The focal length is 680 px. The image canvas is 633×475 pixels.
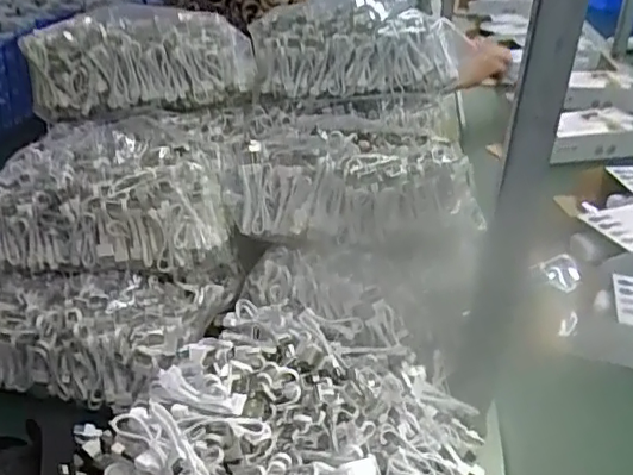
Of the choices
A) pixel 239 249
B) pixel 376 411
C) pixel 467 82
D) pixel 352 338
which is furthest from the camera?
pixel 467 82

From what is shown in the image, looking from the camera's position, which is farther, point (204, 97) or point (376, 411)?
point (204, 97)

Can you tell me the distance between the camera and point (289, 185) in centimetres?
61.9

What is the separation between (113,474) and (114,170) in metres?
0.259

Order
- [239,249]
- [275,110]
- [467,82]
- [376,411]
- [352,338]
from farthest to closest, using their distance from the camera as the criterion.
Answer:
[467,82]
[275,110]
[239,249]
[352,338]
[376,411]

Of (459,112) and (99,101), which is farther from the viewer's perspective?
(459,112)

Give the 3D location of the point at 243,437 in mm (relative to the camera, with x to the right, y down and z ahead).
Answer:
(-46, 127, 432)

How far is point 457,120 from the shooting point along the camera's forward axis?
50.87 inches

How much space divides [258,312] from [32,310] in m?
0.189

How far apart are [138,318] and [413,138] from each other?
321 millimetres

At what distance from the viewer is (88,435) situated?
0.535 meters

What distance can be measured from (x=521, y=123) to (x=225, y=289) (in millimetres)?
315

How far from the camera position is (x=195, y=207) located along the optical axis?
1.925 feet

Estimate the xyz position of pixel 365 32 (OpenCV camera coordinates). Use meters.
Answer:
(0.050, -0.208, 0.693)

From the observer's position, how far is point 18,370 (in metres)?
0.576

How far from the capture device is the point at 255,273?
62.8 cm

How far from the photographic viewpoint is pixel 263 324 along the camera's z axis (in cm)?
52.1

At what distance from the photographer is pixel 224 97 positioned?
725 mm

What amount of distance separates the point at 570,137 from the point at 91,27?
72.8cm

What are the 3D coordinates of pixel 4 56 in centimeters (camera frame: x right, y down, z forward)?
(-112.3, -65.0, 245.6)

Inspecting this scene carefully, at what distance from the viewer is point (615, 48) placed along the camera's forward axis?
1.673 meters

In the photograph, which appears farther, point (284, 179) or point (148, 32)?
point (148, 32)

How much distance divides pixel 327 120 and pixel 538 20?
1.000 feet
